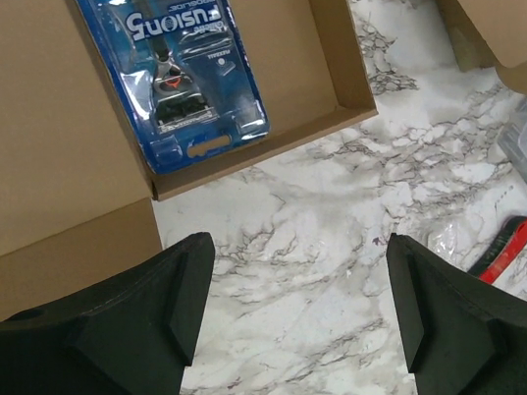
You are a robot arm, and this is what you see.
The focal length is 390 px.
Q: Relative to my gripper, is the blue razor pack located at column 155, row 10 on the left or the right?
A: left
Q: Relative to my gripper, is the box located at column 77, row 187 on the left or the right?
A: left
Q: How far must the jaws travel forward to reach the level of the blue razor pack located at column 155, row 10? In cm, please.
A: around 19.1 centimetres
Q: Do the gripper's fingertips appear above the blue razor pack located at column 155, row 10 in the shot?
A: no
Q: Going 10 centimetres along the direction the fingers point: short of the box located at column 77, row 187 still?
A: no
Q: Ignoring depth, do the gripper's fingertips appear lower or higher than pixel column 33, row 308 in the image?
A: higher
